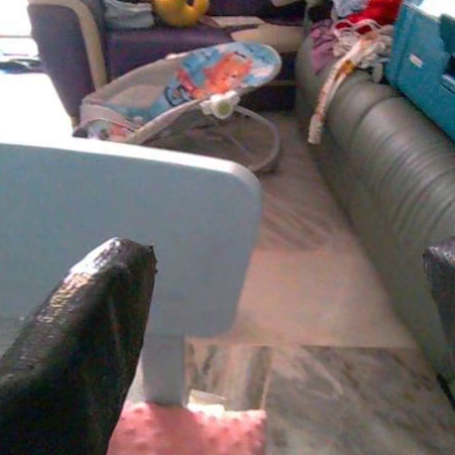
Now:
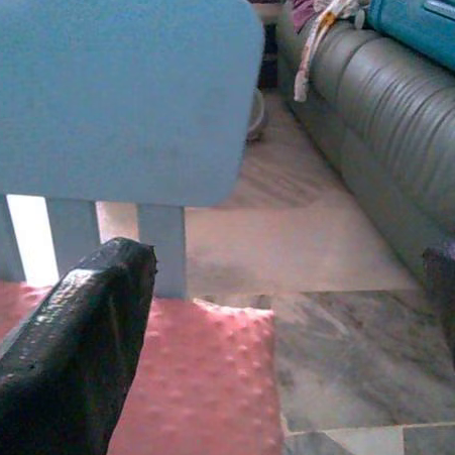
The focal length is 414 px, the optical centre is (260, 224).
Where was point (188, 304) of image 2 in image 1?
[185, 413]
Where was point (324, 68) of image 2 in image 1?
[339, 116]
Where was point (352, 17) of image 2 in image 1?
[370, 68]
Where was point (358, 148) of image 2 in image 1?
[368, 205]
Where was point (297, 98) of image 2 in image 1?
[311, 140]
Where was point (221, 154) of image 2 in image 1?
[222, 301]
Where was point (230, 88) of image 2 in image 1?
[233, 253]
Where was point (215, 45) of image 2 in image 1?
[220, 220]
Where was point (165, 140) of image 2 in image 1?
[171, 287]
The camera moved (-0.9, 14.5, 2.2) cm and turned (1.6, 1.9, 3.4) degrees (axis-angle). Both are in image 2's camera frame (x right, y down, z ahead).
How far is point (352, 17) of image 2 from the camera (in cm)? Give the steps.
In image 1: (370, 68)
Lens distortion: small
Without the rotation = (370, 68) rotated by (-1.6, -1.9, -3.4) degrees = (345, 77)
Shift in y = 77 - 17 = 60 px
Pixels from centre = 77 - 224 = -147 px
Depth = (focal length * move down - pixels from centre * move ahead) / shift = (414 * 14.5 - (-147) * 2.2) / 60 = (6003 - (-323.4)) / 60 = 6326.4 / 60 = 105.4 cm
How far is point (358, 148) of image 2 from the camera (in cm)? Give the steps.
In image 1: (368, 205)
Lens distortion: small
Without the rotation = (368, 205) rotated by (-1.6, -1.9, -3.4) degrees = (352, 211)
Shift in y = 211 - 148 = 63 px
Pixels from centre = 211 - 224 = -13 px
Depth = (focal length * move down - pixels from centre * move ahead) / shift = (414 * 14.5 - (-13) * 2.2) / 63 = (6003 - (-28.6)) / 63 = 6031.6 / 63 = 95.7 cm
